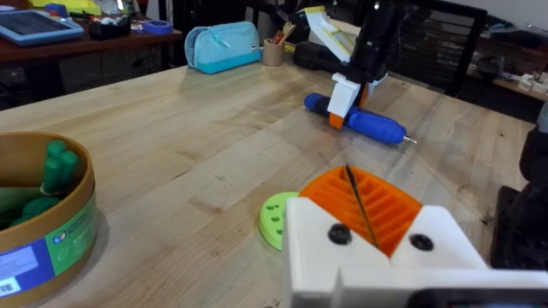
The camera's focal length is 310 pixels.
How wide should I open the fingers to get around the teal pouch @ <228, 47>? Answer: 100 millimetres
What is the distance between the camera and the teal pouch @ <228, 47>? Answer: 717 millimetres
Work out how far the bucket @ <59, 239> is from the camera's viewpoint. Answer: 247 millimetres
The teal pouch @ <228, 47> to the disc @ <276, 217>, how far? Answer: 497 millimetres
